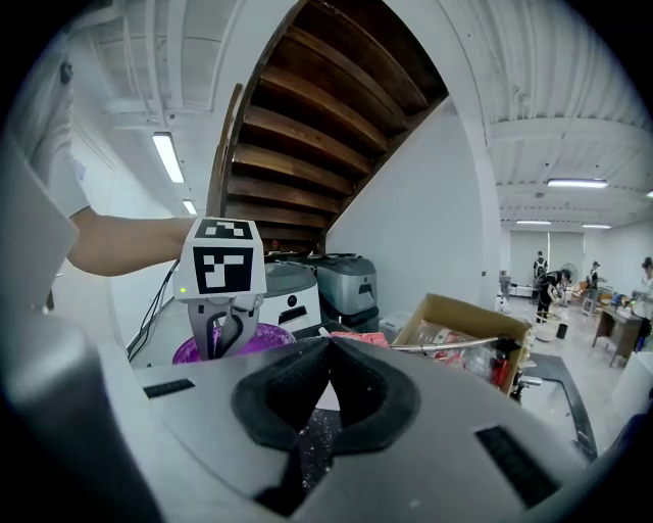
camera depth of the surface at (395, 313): 107.3 cm
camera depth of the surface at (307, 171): 119.8 cm
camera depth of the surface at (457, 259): 93.0 cm
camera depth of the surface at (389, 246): 133.6 cm
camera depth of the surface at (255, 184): 114.4 cm
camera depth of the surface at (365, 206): 150.1 cm
